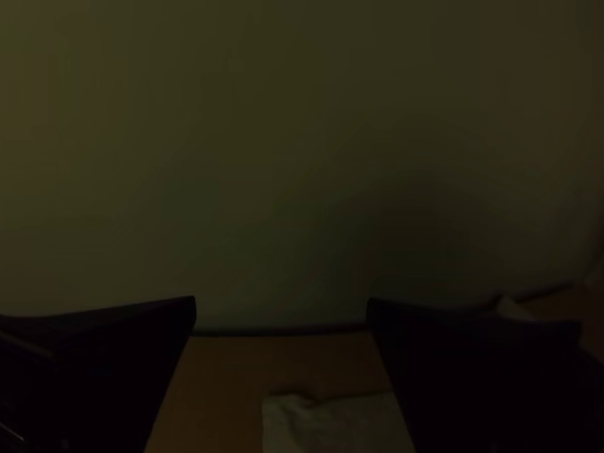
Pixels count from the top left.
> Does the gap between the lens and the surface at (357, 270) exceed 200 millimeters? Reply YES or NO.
YES
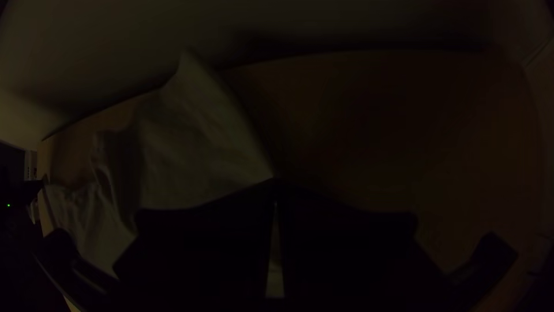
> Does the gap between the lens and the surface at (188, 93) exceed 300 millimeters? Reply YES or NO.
NO
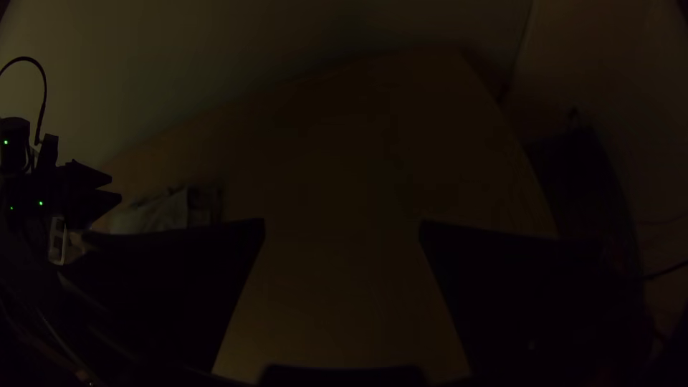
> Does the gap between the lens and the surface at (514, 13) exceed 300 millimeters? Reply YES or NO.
YES
